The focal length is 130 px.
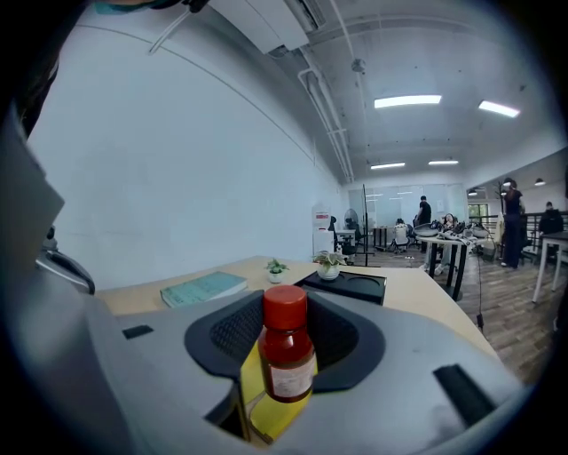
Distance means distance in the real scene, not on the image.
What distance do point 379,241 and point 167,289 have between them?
569.0cm

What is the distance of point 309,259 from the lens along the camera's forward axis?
2.044m

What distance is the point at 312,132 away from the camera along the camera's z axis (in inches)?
103.22

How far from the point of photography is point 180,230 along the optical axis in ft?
1.911

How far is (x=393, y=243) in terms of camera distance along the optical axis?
11.818 ft

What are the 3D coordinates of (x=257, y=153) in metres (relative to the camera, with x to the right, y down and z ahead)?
(-0.250, -0.653, 1.130)

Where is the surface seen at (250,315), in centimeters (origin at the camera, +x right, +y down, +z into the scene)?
(-2.4, 6.4, 8.1)

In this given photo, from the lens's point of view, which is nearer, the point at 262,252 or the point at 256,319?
the point at 256,319

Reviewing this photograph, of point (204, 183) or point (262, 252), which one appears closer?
point (204, 183)

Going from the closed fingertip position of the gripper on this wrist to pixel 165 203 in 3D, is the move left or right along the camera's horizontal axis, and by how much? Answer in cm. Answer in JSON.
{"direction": "left", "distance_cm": 57.5}

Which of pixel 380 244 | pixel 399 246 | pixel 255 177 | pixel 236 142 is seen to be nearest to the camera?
pixel 236 142

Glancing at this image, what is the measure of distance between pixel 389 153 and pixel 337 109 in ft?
10.079

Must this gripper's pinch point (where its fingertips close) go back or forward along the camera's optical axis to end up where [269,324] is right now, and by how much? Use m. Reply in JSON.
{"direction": "back", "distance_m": 0.023}

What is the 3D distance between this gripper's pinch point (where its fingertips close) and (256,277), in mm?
515

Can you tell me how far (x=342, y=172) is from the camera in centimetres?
499.8

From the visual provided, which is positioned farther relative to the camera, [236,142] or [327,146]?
[327,146]

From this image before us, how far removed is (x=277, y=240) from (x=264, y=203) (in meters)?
0.399

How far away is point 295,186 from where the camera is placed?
1748 mm

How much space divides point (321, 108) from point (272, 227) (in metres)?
2.074

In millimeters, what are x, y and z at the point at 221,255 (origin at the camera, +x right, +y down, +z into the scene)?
(-401, 195, 787)

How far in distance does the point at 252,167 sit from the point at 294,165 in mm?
851

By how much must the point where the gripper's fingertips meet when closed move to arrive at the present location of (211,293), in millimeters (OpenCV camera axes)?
(-214, 156, 242)

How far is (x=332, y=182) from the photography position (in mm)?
3911

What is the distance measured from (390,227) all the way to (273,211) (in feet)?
16.074

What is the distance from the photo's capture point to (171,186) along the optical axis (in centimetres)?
54.5

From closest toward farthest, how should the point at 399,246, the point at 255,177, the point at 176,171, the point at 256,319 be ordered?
the point at 256,319, the point at 176,171, the point at 255,177, the point at 399,246

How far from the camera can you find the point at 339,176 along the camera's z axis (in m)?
5.069
